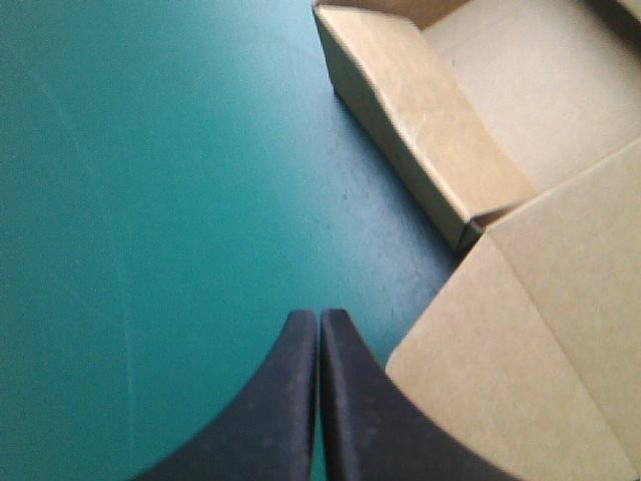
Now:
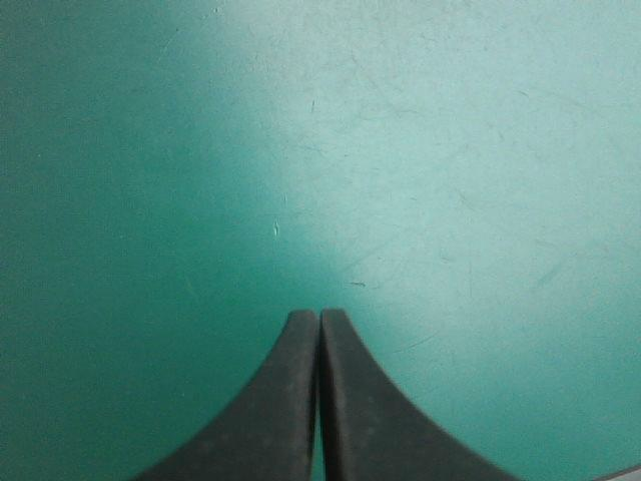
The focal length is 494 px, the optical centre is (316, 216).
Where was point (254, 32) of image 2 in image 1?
[336, 272]
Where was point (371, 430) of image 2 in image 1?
on the gripper
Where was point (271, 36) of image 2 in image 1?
[348, 273]
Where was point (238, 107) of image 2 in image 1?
hidden
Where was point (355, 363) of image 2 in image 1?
on the gripper
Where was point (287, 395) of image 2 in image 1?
on the gripper
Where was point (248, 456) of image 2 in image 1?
on the gripper
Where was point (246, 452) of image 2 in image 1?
on the gripper
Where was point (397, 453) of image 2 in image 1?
on the gripper
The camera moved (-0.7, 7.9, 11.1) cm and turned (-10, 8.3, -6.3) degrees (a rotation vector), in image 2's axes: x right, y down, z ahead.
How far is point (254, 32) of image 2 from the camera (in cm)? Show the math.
Match in image 1: (336, 272)
Lens distortion: small
With the camera's turn undone = (336, 272) rotated by (10, -8.3, 6.3) degrees = (263, 183)
Disparity in y = 183 - 32 = 151 px
Pixels from centre = 183 - 216 = -33 px
Depth = (focal length · move down - pixels from centre · move ahead) / disparity = (494 · 7.9 - (-33) · 11.1) / 151 = (3902.6 - (-366.3)) / 151 = 4268.9 / 151 = 28.3 cm
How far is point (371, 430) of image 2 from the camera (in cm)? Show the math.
Match in image 1: it moves with the camera, so can't triangulate
Estimated depth ≈ 7.0 cm
